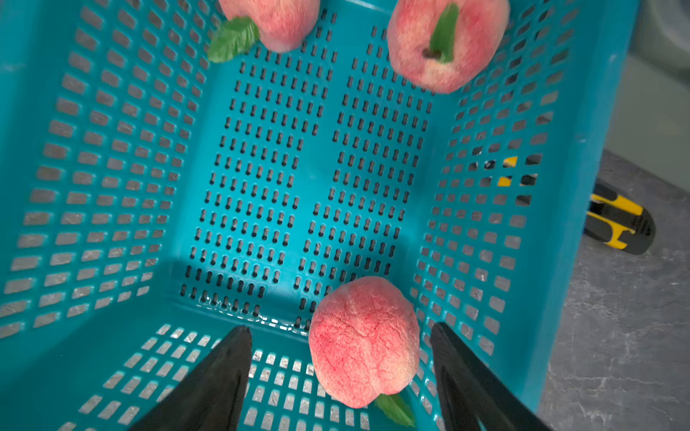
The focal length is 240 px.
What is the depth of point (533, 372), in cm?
10.9
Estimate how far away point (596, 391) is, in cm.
22.1
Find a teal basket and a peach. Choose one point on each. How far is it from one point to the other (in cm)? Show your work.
Teal basket: pixel (112, 187), depth: about 14.8 cm
Peach: pixel (363, 343), depth: about 14.3 cm
Difference in the image plane: about 17.7 cm
Depth difference = 14.8 - 14.3 = 0.5 cm
Total distance = sqrt(difference in the image plane^2 + depth difference^2) = sqrt(17.7^2 + 0.5^2) = 17.7 cm
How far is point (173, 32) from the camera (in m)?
0.165
